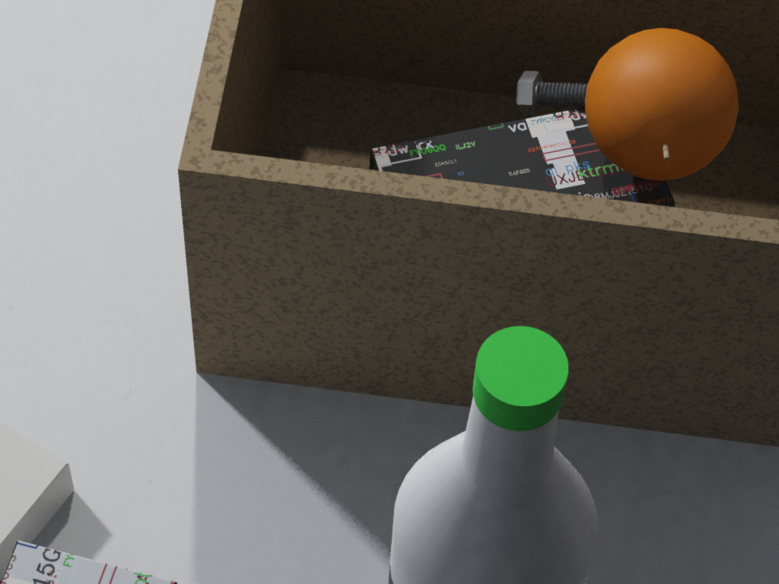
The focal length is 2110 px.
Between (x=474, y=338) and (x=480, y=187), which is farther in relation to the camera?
(x=474, y=338)

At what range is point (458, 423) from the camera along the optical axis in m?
1.02

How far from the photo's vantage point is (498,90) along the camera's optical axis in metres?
1.11

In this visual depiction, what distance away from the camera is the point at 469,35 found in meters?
1.08

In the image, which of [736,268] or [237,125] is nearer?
[736,268]

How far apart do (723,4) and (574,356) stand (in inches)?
7.84

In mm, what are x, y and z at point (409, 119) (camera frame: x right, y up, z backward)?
(11, 90, -1108)

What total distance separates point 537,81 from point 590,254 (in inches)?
6.08

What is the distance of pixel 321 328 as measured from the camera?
3.204 feet

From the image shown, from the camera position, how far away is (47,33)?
1.13 metres

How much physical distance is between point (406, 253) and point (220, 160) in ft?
0.30

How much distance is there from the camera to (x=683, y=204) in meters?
1.08

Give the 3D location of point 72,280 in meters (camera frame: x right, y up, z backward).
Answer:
(-0.158, 0.006, -1.052)

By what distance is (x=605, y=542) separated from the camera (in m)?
0.98

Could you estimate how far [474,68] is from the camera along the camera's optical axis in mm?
1102

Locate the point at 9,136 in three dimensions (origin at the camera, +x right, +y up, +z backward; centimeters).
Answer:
(-19.7, 8.1, -109.8)

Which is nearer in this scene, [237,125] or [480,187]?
[480,187]

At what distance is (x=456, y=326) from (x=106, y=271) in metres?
0.20

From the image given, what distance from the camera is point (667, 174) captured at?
3.154 ft

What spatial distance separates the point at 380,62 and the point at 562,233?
254 mm

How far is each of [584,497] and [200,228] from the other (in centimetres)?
23.5
